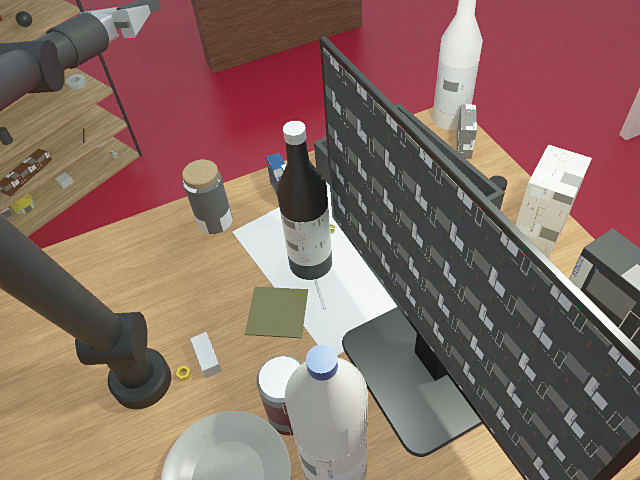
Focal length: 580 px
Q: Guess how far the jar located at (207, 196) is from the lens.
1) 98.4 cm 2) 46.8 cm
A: 1
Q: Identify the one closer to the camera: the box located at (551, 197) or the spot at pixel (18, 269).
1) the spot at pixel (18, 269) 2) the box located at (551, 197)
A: 1
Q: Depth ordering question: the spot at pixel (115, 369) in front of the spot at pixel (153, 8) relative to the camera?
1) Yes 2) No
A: 1
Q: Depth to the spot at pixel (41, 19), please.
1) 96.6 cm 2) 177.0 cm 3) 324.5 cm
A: 2
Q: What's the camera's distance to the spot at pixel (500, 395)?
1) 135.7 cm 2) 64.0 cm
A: 2
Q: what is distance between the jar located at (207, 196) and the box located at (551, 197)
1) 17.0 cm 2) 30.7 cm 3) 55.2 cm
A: 3
